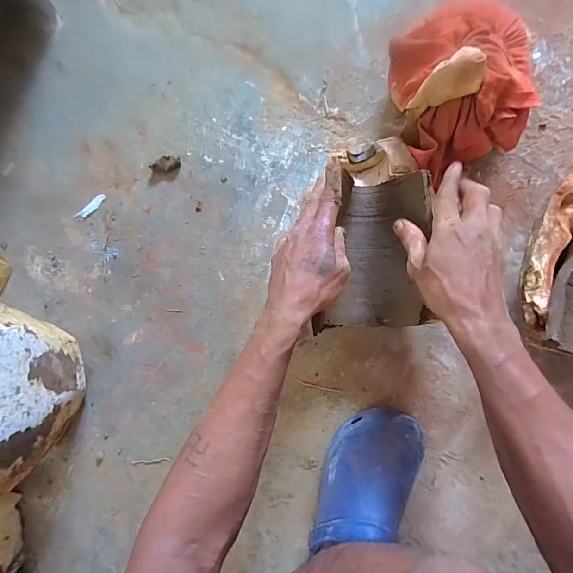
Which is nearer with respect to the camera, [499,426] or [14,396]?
[499,426]

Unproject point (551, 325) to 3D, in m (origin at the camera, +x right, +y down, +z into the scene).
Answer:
(0.281, 0.041, 0.374)

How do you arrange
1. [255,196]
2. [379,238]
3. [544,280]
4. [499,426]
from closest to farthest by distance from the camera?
[499,426]
[544,280]
[379,238]
[255,196]

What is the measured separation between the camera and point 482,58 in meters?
0.369

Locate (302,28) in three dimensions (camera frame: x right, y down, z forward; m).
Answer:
(0.023, -0.388, 0.532)

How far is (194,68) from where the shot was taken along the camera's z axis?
0.554 meters

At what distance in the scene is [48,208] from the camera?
577mm

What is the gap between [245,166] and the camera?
536 mm

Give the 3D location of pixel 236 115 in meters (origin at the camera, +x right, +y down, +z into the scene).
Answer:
(-0.077, -0.263, 0.542)

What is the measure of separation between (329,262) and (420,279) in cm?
9.2

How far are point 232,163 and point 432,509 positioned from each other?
567 mm

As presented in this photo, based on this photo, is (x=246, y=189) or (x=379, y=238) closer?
(x=379, y=238)

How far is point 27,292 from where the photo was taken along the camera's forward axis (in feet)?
1.879

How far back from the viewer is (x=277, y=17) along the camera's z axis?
535 mm

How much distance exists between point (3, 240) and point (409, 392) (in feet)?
2.226

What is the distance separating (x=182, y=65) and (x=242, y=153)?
6.98 inches

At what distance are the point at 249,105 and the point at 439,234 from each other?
0.366m

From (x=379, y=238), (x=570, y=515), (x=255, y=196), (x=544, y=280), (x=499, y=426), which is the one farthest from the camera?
(x=255, y=196)

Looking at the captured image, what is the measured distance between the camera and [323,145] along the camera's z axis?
52.3cm

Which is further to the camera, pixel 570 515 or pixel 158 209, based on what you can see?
pixel 158 209

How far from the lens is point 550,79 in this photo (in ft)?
1.550

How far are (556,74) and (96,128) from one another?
67.5 centimetres

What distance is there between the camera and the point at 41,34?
1.875 ft
